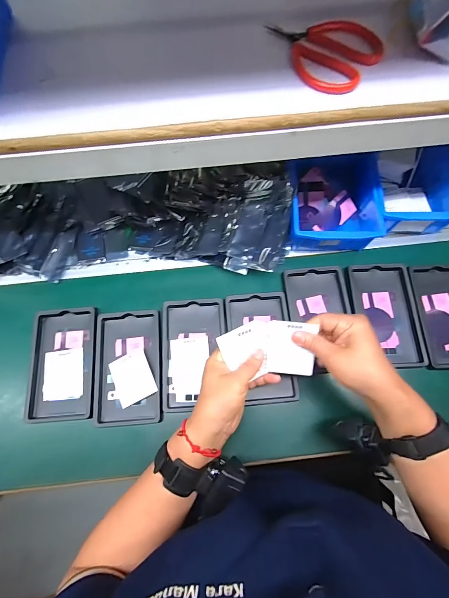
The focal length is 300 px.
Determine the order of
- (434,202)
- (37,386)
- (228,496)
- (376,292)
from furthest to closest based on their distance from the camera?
(434,202) → (376,292) → (37,386) → (228,496)

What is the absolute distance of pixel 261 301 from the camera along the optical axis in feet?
1.53

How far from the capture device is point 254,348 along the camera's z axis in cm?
36.5

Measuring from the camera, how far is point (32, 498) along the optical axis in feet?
3.36

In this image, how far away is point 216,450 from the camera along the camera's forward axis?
33.4 centimetres

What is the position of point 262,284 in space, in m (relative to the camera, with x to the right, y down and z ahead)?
(0.061, -0.024, 0.481)

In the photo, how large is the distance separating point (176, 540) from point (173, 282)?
349mm

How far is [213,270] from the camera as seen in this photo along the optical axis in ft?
1.64

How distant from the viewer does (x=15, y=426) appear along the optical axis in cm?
41.7

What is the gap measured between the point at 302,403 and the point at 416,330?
0.20 m

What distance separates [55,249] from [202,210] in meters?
0.25

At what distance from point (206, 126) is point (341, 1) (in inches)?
9.86

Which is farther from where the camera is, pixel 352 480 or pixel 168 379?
pixel 352 480

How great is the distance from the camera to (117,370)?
1.422 ft

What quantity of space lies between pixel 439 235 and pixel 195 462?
0.53m

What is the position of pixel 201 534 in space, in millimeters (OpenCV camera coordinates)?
(-21, 214, 269)

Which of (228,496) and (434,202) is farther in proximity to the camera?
(434,202)

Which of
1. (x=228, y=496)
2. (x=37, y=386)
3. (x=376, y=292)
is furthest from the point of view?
(x=376, y=292)

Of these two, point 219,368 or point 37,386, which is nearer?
point 219,368

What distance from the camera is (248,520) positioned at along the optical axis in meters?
0.28

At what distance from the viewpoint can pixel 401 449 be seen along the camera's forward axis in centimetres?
31.4

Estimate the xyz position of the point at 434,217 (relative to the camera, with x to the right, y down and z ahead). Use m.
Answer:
(0.316, -0.122, 0.445)

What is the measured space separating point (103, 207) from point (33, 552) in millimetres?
1218
